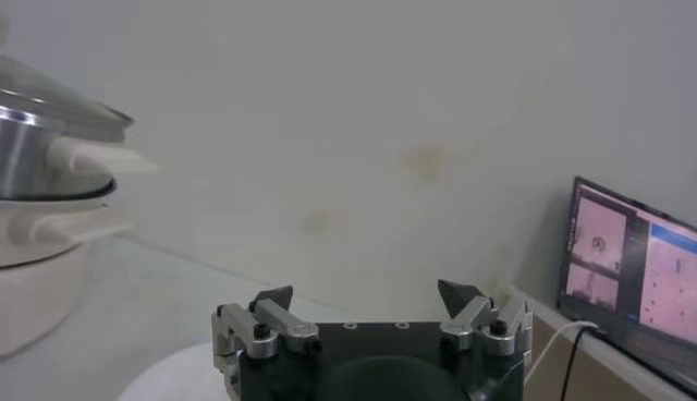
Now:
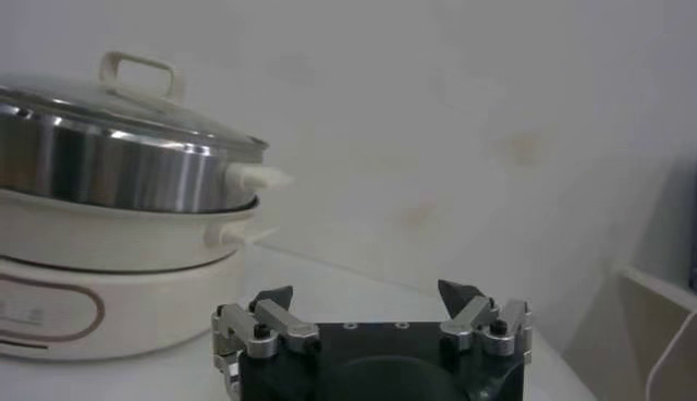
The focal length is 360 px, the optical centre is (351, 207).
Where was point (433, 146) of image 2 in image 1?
[341, 152]
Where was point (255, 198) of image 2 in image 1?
[110, 184]
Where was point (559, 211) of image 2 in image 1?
[455, 230]
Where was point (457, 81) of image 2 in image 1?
[371, 88]
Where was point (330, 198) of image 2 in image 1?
[224, 196]
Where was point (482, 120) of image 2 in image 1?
[392, 131]
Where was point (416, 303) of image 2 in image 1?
[307, 316]
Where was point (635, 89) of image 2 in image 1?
[529, 123]
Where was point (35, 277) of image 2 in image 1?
out of view
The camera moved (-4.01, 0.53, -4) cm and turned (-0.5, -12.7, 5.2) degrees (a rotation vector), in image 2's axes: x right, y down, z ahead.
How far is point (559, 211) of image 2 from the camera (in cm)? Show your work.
In image 1: (455, 230)
Lens distortion: small
With the camera's turn undone = (455, 230) rotated by (0.5, 12.7, -5.2) degrees = (551, 215)
Parallax in x = 551 - 559 = -8 px, too small to triangulate
Depth ≈ 67.5 cm
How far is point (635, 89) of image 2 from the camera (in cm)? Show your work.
In image 1: (529, 123)
Lens distortion: small
With the camera's turn undone = (529, 123) rotated by (0.5, 12.7, -5.2) degrees = (633, 85)
Parallax in y = 85 - 89 = -4 px, too small to triangulate
Depth ≈ 63.4 cm
